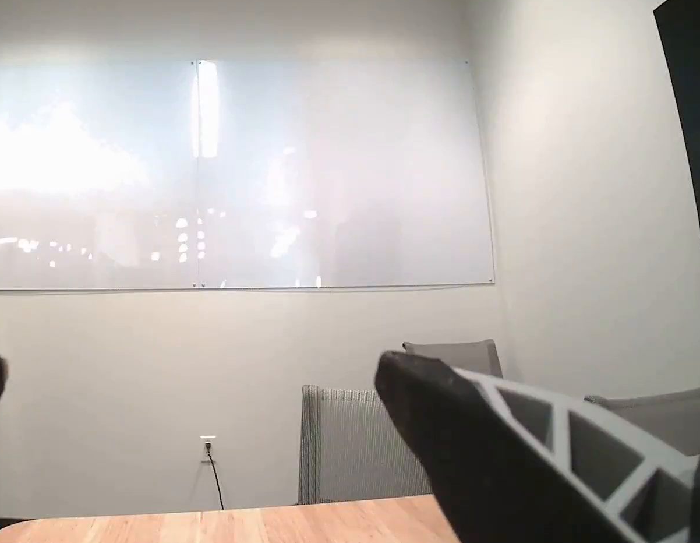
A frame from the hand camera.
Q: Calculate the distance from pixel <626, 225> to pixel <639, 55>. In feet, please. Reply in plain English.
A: Close to 1.9ft.
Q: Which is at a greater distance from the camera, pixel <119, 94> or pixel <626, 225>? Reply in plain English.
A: Pixel <119, 94> is the more distant one.
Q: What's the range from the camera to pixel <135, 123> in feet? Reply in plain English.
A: I'd say 9.2ft.
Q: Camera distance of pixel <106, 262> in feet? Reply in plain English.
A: It's roughly 8.8ft from the lens.
